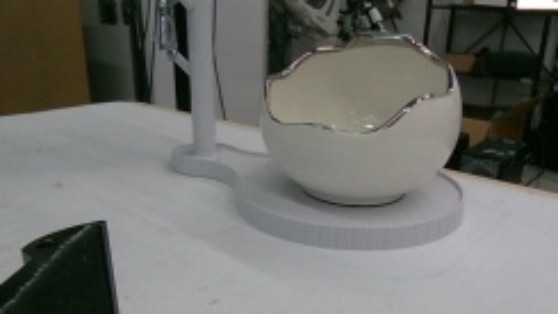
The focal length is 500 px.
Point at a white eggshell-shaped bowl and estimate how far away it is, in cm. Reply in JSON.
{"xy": [363, 101], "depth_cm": 38.0}
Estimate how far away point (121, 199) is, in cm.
37.8
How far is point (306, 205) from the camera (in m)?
0.34
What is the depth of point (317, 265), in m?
0.29
